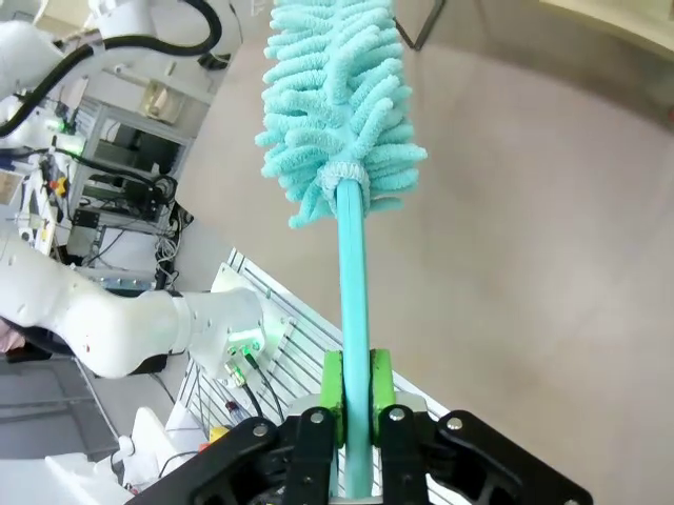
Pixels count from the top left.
Between pixel (84, 390) and pixel (546, 141), the nearer to the camera turns out to be pixel (546, 141).
The range from the camera to pixel (56, 410) is 2.64 m.
The camera depth at pixel (175, 262) is 2.38 m.
Comparing pixel (221, 192) and pixel (22, 446), the more distant object is pixel (22, 446).
Pixel (175, 262) lies at a distance from pixel (22, 446) of about 2.05 m.
The z-distance from the camera to pixel (587, 363) is 0.32 m.
The straight-line distance between pixel (84, 390) and pixel (221, 192) is 3.47 m.
